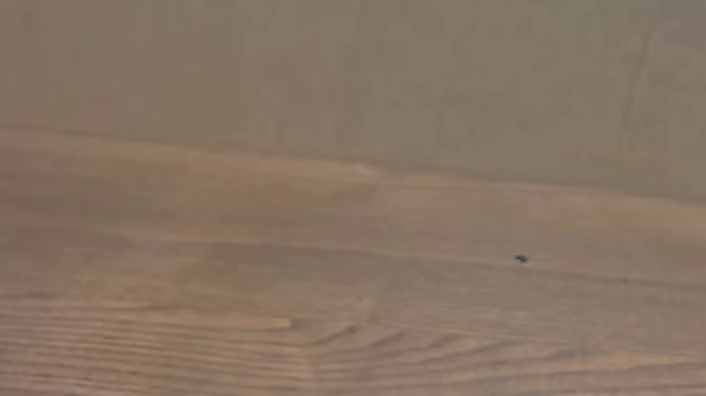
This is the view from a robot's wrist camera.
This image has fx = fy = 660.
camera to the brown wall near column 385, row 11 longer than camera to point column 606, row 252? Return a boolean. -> true
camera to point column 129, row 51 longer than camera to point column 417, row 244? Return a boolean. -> true
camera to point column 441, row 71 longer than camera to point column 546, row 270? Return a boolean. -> true
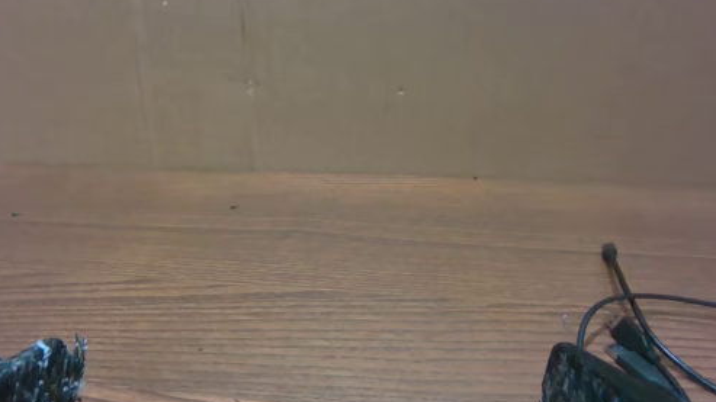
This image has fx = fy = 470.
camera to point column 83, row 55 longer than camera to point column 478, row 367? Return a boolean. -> true
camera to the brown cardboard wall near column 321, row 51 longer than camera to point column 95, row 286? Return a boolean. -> true
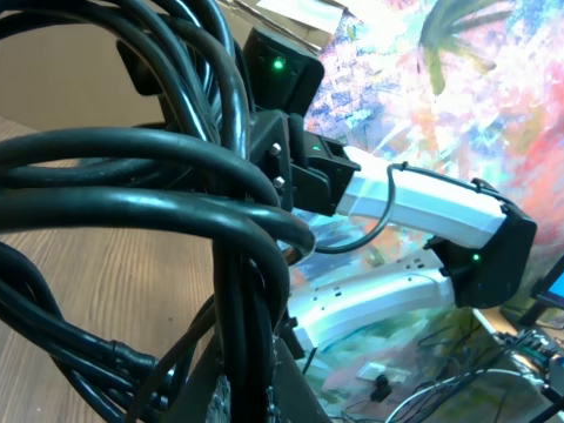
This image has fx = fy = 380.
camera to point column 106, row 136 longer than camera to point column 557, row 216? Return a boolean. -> false
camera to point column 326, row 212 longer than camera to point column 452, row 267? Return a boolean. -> false
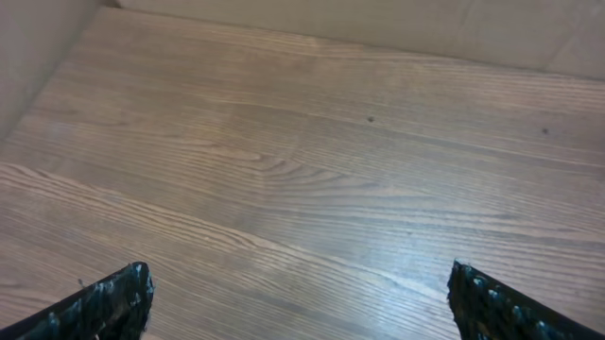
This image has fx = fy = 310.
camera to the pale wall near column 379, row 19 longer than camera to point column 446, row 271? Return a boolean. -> true
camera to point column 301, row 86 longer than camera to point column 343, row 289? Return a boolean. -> true
